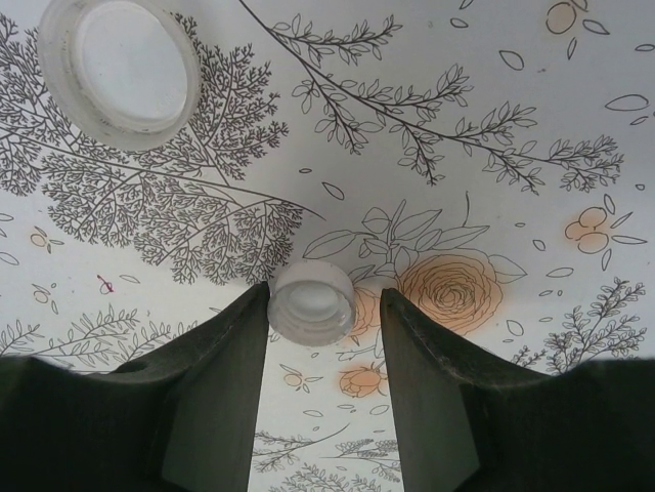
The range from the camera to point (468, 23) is 0.106m.
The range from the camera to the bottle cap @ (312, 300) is 0.145m.
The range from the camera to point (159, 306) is 0.162m.
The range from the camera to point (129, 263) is 0.153m.
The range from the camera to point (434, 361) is 0.080m.
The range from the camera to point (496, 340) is 0.159m.
